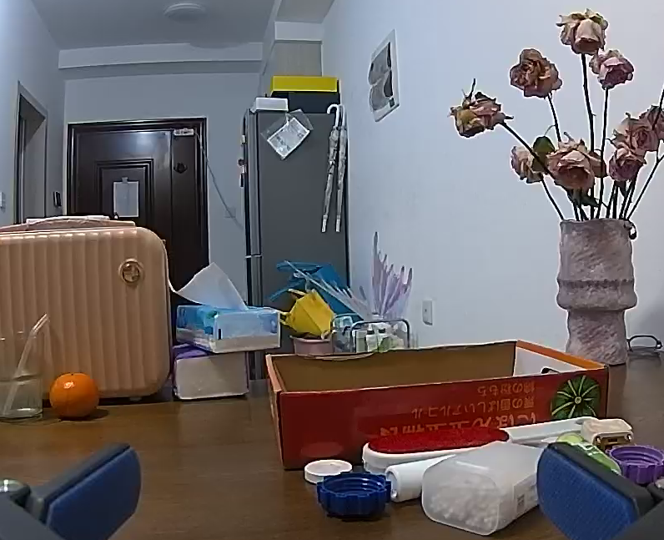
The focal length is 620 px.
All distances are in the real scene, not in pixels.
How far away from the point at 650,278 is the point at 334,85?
2748mm

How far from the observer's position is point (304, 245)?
11.199 feet

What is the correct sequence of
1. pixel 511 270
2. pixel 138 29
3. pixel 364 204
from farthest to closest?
pixel 138 29, pixel 364 204, pixel 511 270

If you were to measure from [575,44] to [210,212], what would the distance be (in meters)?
4.36

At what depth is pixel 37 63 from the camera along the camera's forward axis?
3.79 meters

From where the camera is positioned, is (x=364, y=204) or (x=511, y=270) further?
(x=364, y=204)

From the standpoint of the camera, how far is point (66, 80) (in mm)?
4656

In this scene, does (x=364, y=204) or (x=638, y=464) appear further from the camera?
(x=364, y=204)

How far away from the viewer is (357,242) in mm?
3263

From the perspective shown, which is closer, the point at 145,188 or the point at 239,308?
the point at 239,308

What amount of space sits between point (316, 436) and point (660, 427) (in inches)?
13.94

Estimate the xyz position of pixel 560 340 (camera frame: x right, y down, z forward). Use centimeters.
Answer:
(54.5, 16.7, 141.8)

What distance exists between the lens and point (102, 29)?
13.572 feet

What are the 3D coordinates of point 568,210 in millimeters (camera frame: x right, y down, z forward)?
(554, -142, 1390)

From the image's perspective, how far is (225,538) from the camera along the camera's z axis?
0.38 metres

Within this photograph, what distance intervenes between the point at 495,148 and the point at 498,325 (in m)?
0.51

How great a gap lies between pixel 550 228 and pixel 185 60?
3966 millimetres

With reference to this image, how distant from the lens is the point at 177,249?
4921 millimetres

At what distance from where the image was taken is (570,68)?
4.307 ft

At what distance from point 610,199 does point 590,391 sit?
1.499ft

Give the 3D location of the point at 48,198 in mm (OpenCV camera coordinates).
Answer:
(-2080, -540, 4244)

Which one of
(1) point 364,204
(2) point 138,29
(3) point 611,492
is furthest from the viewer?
(2) point 138,29

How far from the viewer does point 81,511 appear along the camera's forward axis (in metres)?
0.11
